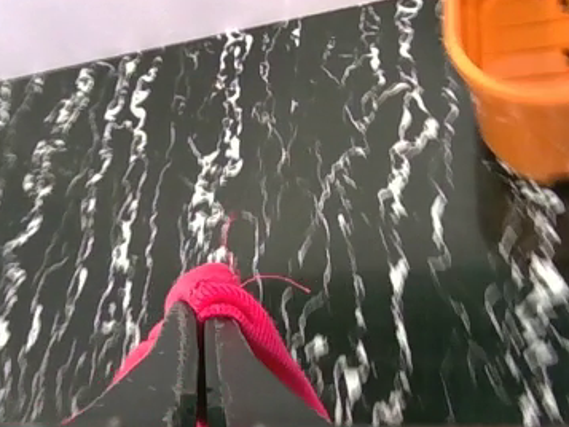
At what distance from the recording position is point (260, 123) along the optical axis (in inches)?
29.15

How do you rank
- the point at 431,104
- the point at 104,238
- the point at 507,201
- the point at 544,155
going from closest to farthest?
1. the point at 544,155
2. the point at 507,201
3. the point at 431,104
4. the point at 104,238

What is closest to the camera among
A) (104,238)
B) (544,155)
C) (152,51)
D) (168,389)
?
(168,389)

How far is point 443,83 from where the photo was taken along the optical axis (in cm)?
68.2

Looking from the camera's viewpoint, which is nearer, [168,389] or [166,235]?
[168,389]

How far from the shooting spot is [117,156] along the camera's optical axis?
2.612 feet

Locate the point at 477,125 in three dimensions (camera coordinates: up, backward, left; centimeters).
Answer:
(8.7, -64.8, -18.9)

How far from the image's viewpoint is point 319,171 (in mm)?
684

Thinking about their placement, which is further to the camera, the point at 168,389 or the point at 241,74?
the point at 241,74

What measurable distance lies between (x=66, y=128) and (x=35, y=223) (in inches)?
5.82

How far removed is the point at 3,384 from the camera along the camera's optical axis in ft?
2.290

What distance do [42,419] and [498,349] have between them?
47.7 centimetres

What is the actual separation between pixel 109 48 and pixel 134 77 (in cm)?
6.8

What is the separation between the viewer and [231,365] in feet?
0.339

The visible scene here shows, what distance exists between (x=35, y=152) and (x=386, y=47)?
1.614 ft

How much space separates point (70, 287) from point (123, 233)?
0.092 m

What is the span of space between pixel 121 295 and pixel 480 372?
386mm

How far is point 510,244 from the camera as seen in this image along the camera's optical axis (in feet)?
1.916

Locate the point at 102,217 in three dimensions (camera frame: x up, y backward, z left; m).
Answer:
(-0.005, -0.758, 0.226)

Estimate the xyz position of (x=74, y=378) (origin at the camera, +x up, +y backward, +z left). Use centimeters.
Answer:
(-18.5, -67.1, 23.5)

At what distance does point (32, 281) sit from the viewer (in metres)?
0.752

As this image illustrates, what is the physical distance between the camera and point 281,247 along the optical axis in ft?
2.159

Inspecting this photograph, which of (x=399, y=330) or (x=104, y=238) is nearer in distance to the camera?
(x=399, y=330)
